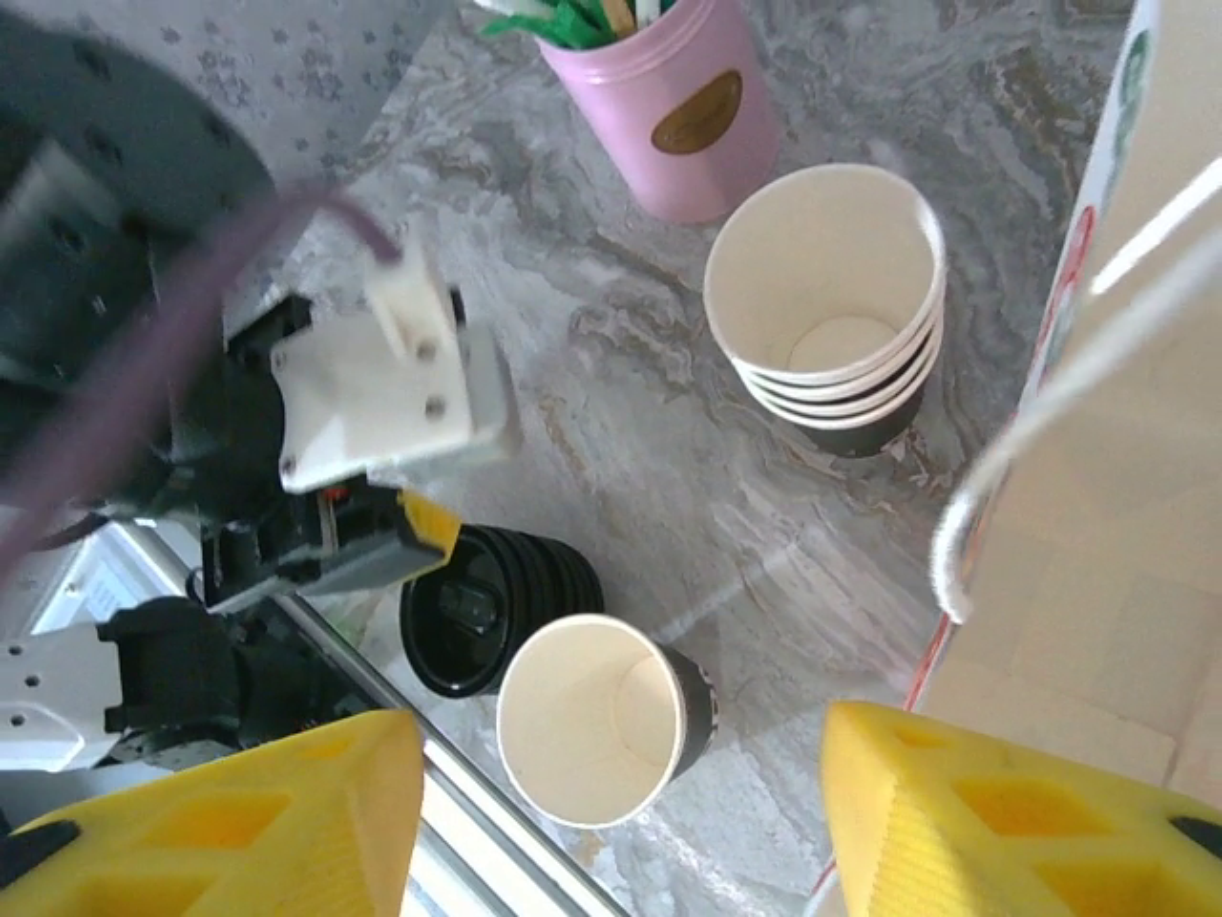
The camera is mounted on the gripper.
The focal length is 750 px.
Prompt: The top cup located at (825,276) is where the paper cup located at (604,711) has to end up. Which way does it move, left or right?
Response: right

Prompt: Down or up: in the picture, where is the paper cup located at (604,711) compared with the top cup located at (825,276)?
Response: down

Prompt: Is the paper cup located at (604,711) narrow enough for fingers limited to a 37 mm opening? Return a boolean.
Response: false

